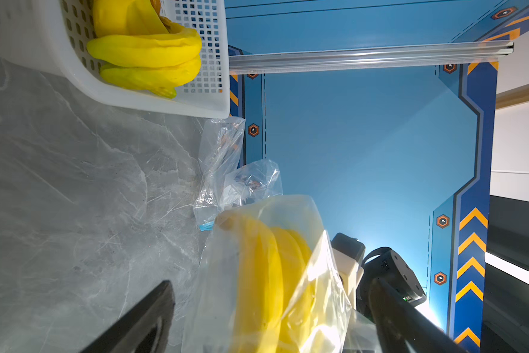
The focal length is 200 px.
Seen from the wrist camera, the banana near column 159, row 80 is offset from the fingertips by 154 mm left.
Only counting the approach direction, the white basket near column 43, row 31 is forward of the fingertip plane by 74 mm.
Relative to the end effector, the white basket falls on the left.
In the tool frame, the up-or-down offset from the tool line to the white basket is 105 mm up.
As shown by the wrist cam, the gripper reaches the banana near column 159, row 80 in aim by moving up.
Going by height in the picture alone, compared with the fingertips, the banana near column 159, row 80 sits higher.
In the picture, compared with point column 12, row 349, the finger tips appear higher.
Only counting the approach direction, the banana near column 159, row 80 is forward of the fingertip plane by 233 mm.
